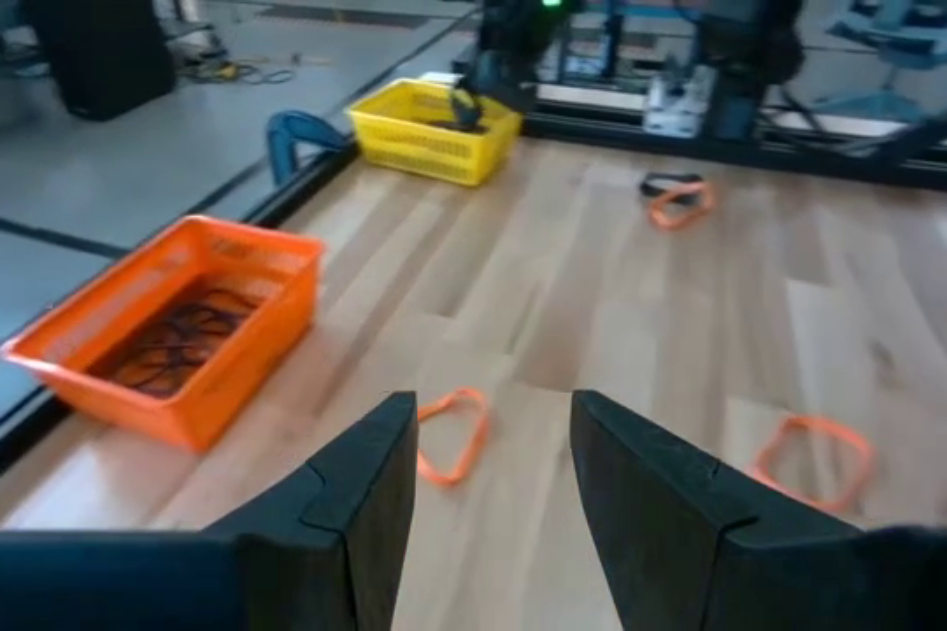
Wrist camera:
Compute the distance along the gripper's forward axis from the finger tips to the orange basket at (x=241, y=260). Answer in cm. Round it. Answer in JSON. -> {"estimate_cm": 29}
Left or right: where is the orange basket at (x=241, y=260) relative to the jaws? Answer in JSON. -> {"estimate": "left"}
